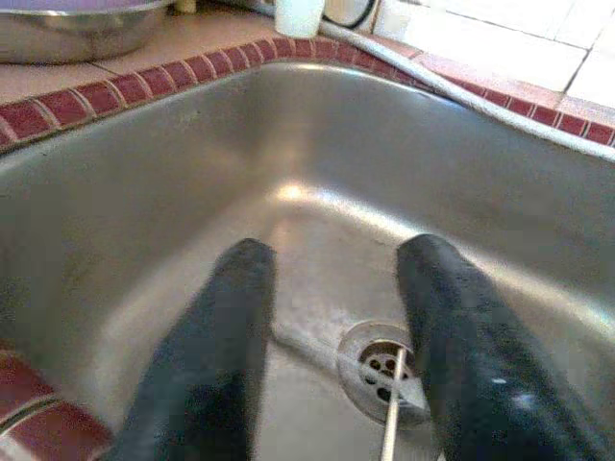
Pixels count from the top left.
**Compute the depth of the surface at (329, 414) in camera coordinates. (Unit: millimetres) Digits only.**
258

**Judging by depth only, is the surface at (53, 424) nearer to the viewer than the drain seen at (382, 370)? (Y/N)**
Y

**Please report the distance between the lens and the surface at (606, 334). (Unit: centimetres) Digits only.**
32.1

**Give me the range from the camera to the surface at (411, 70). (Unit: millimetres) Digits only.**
319

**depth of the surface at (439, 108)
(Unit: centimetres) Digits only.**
31.3

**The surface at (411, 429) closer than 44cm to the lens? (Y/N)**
Y

